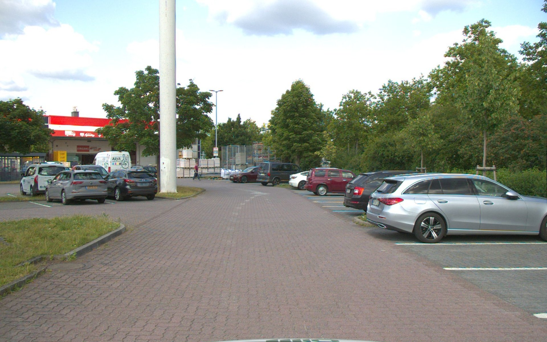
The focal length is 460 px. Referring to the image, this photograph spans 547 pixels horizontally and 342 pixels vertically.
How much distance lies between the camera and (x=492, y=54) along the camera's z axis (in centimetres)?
1362

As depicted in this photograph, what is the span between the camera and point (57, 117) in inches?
2960

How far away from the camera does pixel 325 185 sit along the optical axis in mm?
26829

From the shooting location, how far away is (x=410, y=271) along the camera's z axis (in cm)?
708

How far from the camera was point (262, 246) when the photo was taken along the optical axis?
9155mm

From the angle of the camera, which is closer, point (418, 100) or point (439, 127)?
point (439, 127)

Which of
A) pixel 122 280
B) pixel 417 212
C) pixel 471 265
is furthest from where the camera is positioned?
pixel 417 212

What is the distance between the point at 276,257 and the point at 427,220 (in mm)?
3683

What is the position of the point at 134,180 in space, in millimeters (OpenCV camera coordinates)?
(-6765, 565, 21644)

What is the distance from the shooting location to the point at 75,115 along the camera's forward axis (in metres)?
78.7

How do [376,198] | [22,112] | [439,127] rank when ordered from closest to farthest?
[376,198] → [22,112] → [439,127]

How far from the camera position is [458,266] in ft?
24.7

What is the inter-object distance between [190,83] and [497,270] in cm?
2376

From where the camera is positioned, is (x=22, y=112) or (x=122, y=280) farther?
(x=22, y=112)

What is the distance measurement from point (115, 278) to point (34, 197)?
2066 centimetres

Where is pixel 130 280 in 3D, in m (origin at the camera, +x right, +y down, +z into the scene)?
(-2.06, 1.48, 6.40)

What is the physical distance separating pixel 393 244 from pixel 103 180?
575 inches

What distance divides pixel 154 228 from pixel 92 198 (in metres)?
9.57

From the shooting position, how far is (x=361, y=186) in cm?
1489

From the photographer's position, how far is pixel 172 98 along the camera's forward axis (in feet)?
84.8

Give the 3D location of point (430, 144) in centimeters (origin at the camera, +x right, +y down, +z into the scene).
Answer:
(853, -126, 2577)

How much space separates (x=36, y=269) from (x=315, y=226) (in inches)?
302

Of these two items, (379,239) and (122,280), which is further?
(379,239)
